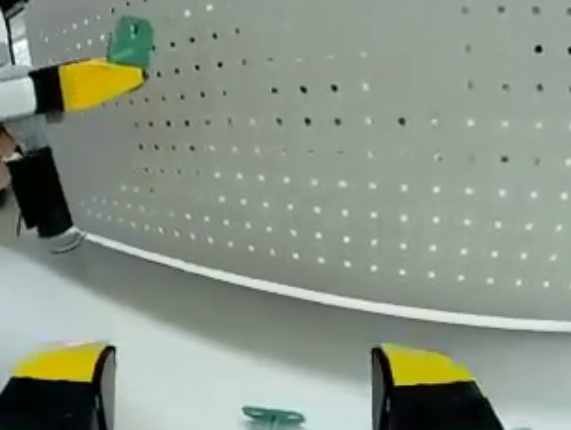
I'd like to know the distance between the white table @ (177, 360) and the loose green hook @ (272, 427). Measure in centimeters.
Around 11.9 cm

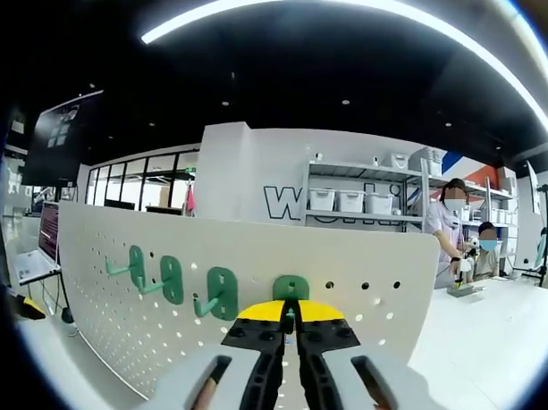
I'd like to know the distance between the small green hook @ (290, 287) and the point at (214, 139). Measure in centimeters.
Around 304.8 cm

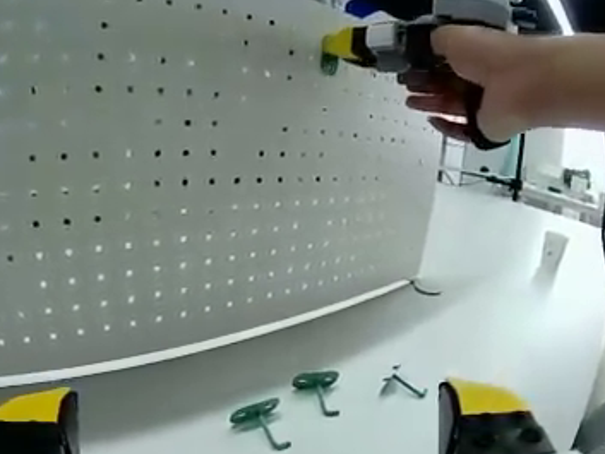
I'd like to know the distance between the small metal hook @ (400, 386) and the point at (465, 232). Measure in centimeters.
Around 77.1 cm

